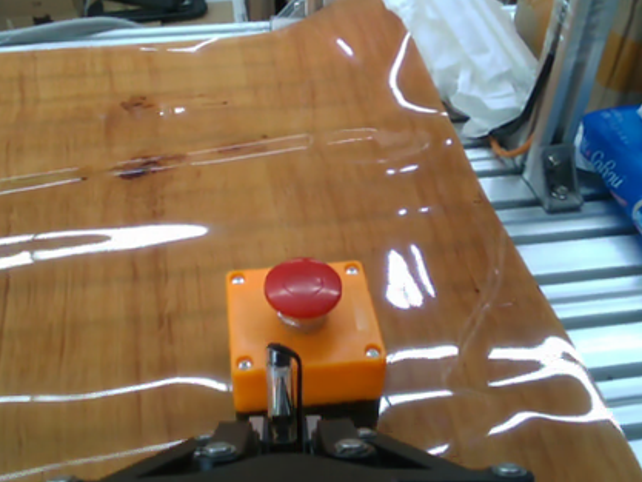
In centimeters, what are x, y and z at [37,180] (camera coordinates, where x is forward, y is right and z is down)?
(54.2, -22.3, -4.7)

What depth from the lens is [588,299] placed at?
1.543 ft

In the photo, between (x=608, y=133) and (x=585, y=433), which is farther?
(x=608, y=133)

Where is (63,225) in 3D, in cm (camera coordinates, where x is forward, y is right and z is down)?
(50.5, -18.8, -1.1)

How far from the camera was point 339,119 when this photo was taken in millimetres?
617

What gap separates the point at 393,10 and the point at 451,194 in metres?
0.22

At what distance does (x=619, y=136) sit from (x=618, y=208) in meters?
0.06

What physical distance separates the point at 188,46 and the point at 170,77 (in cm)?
6.3

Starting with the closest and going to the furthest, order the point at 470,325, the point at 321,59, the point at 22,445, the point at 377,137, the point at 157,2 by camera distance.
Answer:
1. the point at 22,445
2. the point at 470,325
3. the point at 377,137
4. the point at 321,59
5. the point at 157,2

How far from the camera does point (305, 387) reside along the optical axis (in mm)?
348

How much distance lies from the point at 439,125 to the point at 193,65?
0.831 feet

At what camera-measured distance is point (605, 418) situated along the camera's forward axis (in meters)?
0.40

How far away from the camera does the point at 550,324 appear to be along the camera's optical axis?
449 mm

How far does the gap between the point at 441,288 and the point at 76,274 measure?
247 millimetres

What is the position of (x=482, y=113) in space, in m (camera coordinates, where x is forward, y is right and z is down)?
(0.595, 0.137, -0.108)

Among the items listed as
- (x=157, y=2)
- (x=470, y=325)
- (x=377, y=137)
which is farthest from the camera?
(x=157, y=2)

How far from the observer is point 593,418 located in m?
0.40

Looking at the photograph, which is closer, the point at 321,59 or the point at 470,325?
the point at 470,325

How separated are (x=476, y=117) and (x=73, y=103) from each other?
36.0 cm

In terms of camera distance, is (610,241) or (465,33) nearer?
(610,241)

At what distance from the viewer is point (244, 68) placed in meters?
0.68

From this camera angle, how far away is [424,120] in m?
0.61

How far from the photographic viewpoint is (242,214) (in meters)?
0.52
